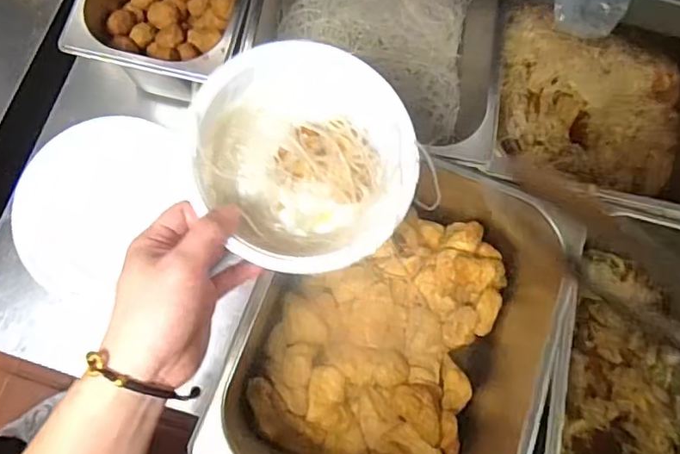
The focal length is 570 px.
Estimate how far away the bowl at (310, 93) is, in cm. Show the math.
Endpoints: (189, 156), (420, 156)
Real size ≈ 17.6 cm
Size in pixels = 420 - 189 = 231 px
Depth = focal length * real size / size in pixels = 570 * 17.6 / 231 = 43.4 cm
